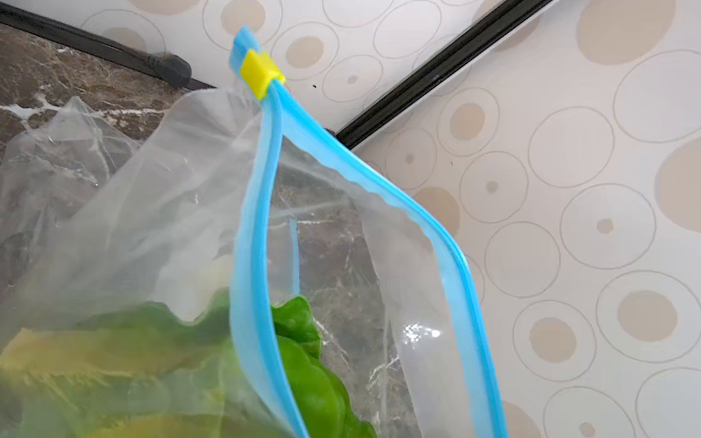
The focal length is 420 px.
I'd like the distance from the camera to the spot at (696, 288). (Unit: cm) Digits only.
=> 52.4
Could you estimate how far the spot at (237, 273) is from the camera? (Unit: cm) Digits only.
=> 9.4
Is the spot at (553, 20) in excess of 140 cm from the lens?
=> No
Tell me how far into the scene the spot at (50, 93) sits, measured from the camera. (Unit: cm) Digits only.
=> 41.0
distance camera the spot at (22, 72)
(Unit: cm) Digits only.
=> 39.7
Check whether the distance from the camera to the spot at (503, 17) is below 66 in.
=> Yes
